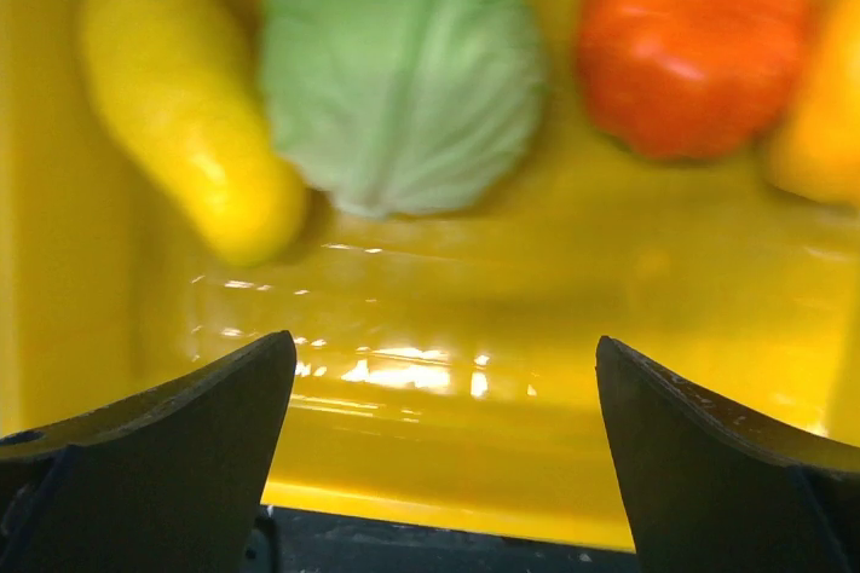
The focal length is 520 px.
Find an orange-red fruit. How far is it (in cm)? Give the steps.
Pixel: (692, 65)
Endpoints: (578, 76), (798, 76)
Apparent size = 798 − 578 = 220 px
Actual size ≈ 7.1 cm
Distance from the camera = focal length × actual size ÷ apparent size = 520 × 7.1 ÷ 220 = 16.8 cm
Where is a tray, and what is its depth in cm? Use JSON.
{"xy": [498, 295], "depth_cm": 24.6}
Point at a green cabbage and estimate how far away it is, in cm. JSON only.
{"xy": [402, 96], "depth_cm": 15.4}
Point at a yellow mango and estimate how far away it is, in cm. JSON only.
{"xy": [190, 126], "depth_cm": 18.7}
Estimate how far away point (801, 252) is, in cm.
23.7
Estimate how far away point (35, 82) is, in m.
0.189
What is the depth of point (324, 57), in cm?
15.2
